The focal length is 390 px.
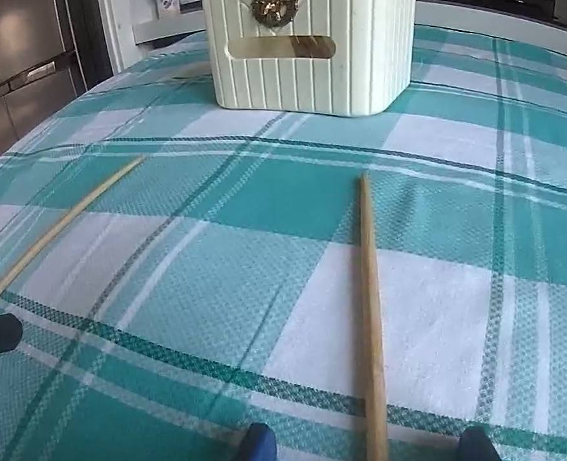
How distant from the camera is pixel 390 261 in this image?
171mm

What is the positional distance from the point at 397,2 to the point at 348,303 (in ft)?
0.80

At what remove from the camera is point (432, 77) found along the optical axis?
38.5cm

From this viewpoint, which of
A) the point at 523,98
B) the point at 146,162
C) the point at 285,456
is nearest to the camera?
the point at 285,456

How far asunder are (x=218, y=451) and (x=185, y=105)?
1.137ft

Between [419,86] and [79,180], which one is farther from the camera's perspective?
[419,86]

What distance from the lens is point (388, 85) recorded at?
0.30 meters

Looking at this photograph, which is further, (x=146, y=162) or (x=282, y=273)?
(x=146, y=162)

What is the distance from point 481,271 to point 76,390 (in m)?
0.18

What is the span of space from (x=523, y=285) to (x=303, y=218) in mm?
113

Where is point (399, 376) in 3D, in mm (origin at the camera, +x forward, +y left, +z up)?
(126, -40, -50)

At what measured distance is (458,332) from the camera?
5.36 inches

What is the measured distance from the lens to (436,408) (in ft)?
0.37

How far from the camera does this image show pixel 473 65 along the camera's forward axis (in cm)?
43.4

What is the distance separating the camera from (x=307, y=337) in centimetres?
14.5

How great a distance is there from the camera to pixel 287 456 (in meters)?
0.11

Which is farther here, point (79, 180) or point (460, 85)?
point (460, 85)

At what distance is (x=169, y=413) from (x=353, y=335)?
0.07m

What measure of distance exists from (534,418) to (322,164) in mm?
188

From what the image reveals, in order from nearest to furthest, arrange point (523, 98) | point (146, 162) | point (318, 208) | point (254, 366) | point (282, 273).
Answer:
point (254, 366) < point (282, 273) < point (318, 208) < point (146, 162) < point (523, 98)

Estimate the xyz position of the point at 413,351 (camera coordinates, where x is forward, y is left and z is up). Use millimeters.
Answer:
(133, -47, -44)

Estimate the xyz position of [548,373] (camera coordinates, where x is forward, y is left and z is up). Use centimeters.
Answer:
(11.5, -9.8, -5.0)

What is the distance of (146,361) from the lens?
146 mm
